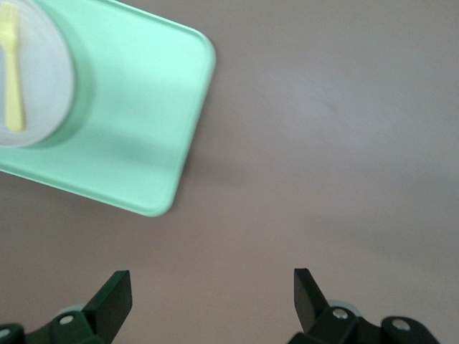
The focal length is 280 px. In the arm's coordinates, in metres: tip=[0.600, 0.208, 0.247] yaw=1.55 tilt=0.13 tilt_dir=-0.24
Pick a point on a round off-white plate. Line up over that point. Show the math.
Round off-white plate: at (45, 60)
Where the gripper would land: (226, 174)
Gap right in the image ≈ -0.231 m
Gap up in the image ≈ 0.154 m
Image right, in the arm's axes = (cos(yaw), sin(yaw)) = (cos(1.55), sin(1.55)) = (0.021, 1.000)
Image up, in the arm's axes = (-sin(yaw), cos(yaw)) = (-1.000, 0.021)
Move = gap right * image right + gap up * image up = -0.231 * (0.021, 1.000) + 0.154 * (-1.000, 0.021) = (-0.159, -0.228) m
Goal = tip + move = (0.600, 0.208) + (-0.159, -0.228) = (0.441, -0.020) m
Distance to move = sqrt((-0.159)^2 + (-0.228)^2) = 0.278 m
Lined up to begin with (within 0.02 m)? 0.278 >= 0.02, so no
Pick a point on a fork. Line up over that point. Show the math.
Fork: at (11, 67)
Where the gripper would land: (226, 174)
Gap right in the image ≈ -0.274 m
Gap up in the image ≈ 0.145 m
Image right, in the arm's axes = (cos(yaw), sin(yaw)) = (cos(1.55), sin(1.55)) = (0.021, 1.000)
Image up, in the arm's axes = (-sin(yaw), cos(yaw)) = (-1.000, 0.021)
Move = gap right * image right + gap up * image up = -0.274 * (0.021, 1.000) + 0.145 * (-1.000, 0.021) = (-0.151, -0.271) m
Goal = tip + move = (0.600, 0.208) + (-0.151, -0.271) = (0.449, -0.063) m
Distance to move = sqrt((-0.151)^2 + (-0.271)^2) = 0.310 m
Lined up to begin with (within 0.02 m)? 0.310 >= 0.02, so no
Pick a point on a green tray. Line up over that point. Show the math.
Green tray: at (117, 153)
Where the gripper would land: (226, 174)
Gap right in the image ≈ -0.153 m
Gap up in the image ≈ 0.031 m
Image right, in the arm's axes = (cos(yaw), sin(yaw)) = (cos(1.55), sin(1.55)) = (0.021, 1.000)
Image up, in the arm's axes = (-sin(yaw), cos(yaw)) = (-1.000, 0.021)
Move = gap right * image right + gap up * image up = -0.153 * (0.021, 1.000) + 0.031 * (-1.000, 0.021) = (-0.034, -0.152) m
Goal = tip + move = (0.600, 0.208) + (-0.034, -0.152) = (0.566, 0.056) m
Distance to move = sqrt((-0.034)^2 + (-0.152)^2) = 0.156 m
Lined up to begin with (within 0.02 m)? 0.156 >= 0.02, so no
